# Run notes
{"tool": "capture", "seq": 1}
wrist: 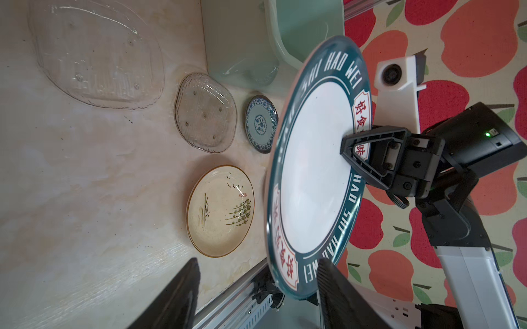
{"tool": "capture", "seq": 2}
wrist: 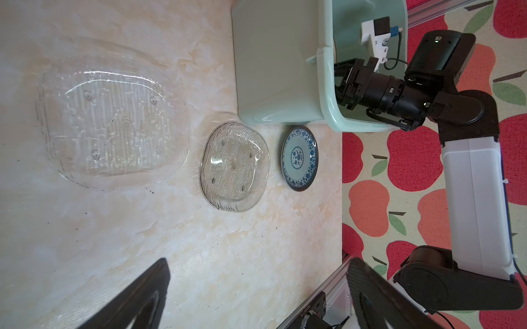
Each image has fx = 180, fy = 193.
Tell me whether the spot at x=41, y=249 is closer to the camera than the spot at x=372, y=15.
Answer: Yes
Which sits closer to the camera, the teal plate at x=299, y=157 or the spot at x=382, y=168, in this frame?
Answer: The teal plate at x=299, y=157
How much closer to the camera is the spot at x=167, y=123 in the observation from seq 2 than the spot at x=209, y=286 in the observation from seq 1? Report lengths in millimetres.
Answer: 128 millimetres
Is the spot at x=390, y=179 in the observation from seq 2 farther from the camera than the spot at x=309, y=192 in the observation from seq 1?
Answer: Yes
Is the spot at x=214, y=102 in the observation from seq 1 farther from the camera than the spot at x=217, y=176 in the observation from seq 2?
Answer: Yes
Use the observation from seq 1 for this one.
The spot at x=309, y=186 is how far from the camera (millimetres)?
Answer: Roughly 151 millimetres
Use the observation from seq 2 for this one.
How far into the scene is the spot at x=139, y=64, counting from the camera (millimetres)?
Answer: Roughly 240 millimetres
